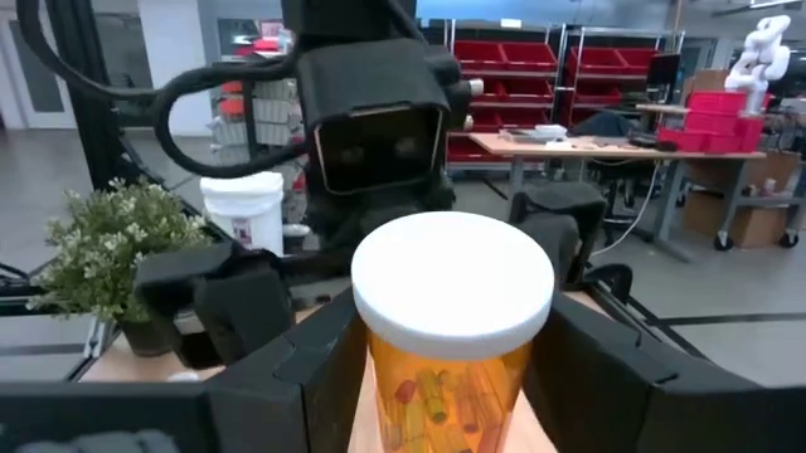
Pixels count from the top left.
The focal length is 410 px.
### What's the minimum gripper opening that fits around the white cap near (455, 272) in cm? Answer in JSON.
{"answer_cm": 4.3}

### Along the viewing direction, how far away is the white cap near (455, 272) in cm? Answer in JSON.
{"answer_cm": 9.1}

